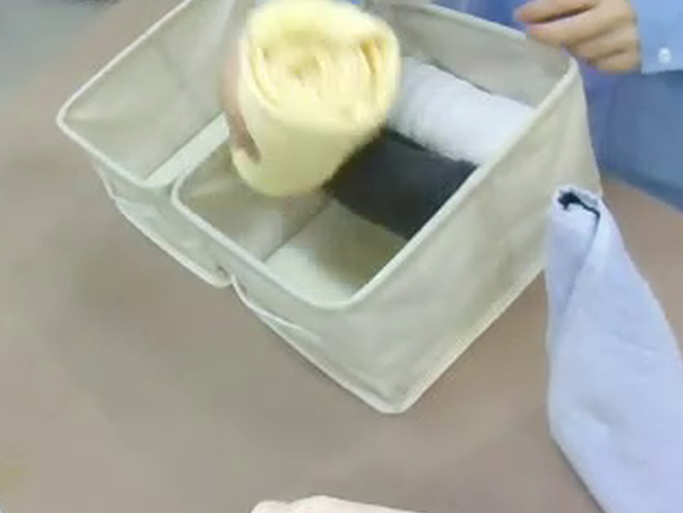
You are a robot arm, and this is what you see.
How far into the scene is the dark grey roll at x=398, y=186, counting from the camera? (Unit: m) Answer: The dark grey roll at x=398, y=186 sits about 0.648 m away.
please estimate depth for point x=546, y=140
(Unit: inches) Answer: Roughly 22.4 in from the viewpoint.
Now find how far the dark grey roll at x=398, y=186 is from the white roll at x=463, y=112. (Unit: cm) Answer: Somewhere around 8.1 cm.
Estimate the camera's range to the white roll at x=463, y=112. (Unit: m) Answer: About 0.622 m.
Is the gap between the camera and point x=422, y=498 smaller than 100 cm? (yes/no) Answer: Yes
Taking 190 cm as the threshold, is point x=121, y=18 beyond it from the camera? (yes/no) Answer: No
